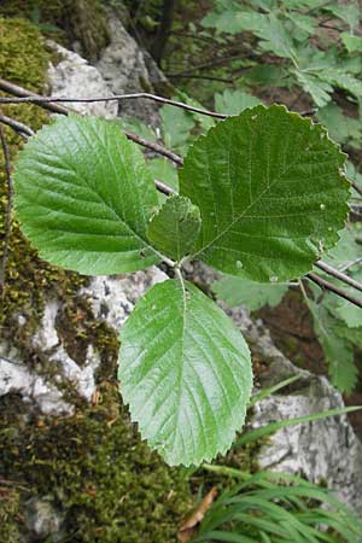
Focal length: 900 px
Camera-to-green leaf seen at [184, 374] range?
A: 66.7 inches
B: 34.2 inches
C: 17.5 inches
C
Estimate the camera's range to the thin twig seen at [199, 77].
A: 76.7 inches
B: 38.3 inches
C: 153.5 inches
B
Kindly provide the distance between the green leaf seen at [184, 374] and the thin twig seen at [199, 77].
A: 41.3 inches
B: 23.2 inches
B
Find which of pixel [275, 188] and pixel [330, 460] lies farther from the camera.
A: pixel [330, 460]
B: pixel [275, 188]
A
So how far away from us is pixel [274, 135] in this picture?
A: 30.0 inches
B: 17.2 inches
B
Along the viewing direction, how far away is pixel [235, 159]?
A: 37.2 inches
B: 17.4 inches
B
Pixel [275, 188] is how far from pixel [330, 460]?
A: 22.3 inches
B: 14.8 inches
B
